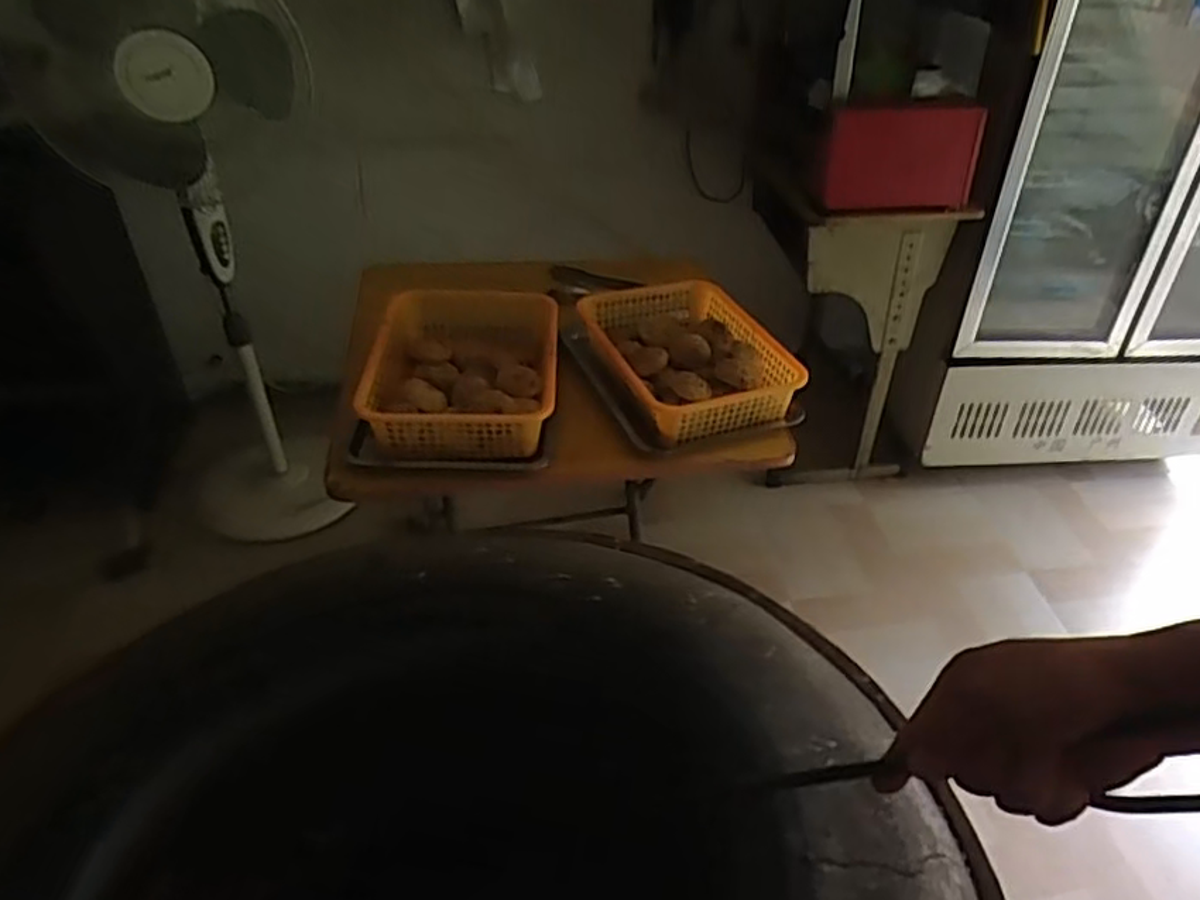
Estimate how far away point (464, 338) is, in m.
1.239
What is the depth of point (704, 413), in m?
1.329
